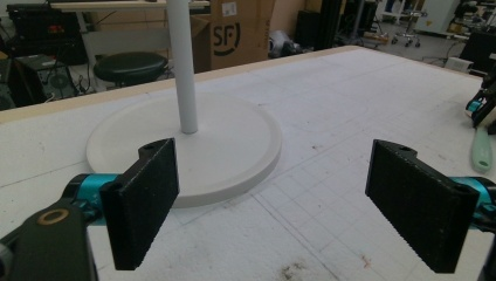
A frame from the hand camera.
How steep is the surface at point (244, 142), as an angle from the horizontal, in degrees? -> About 1°
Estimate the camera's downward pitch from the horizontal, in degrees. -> About 32°
